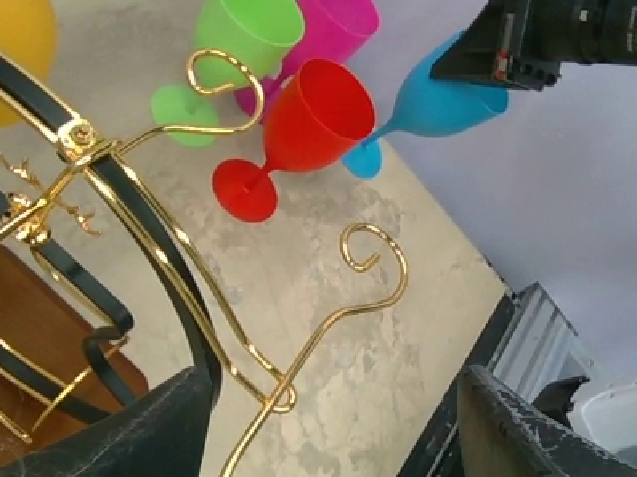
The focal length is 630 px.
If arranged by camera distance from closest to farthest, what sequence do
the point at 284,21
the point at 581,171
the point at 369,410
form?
the point at 284,21, the point at 369,410, the point at 581,171

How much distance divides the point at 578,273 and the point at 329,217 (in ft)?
1.214

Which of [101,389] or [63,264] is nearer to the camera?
[63,264]

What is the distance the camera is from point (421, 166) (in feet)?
2.910

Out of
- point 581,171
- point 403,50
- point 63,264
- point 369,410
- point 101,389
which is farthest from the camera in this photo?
point 403,50

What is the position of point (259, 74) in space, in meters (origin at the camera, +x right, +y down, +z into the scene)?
(-0.051, -0.144, 0.567)

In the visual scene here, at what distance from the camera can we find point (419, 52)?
0.806 metres

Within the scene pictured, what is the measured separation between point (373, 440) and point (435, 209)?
13.55 inches

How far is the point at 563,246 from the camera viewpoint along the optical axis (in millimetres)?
824

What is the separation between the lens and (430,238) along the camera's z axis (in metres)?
0.804

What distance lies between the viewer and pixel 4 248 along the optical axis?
495 millimetres

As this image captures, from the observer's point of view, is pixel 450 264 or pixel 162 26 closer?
pixel 162 26

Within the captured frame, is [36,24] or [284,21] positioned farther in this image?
[284,21]

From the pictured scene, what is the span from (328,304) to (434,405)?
16.7 centimetres

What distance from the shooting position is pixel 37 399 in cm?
45.0

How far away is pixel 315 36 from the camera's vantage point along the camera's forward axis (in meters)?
0.610

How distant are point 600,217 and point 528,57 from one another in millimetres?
372

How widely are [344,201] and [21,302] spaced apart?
37.6cm

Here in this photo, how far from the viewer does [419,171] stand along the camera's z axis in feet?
2.923

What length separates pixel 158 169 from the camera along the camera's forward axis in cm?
61.9

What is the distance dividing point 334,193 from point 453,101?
0.221 m

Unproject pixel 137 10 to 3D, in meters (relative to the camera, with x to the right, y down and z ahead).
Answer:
(-0.193, -0.243, 0.697)

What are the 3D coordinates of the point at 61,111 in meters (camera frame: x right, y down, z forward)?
(-0.096, -0.048, 0.246)
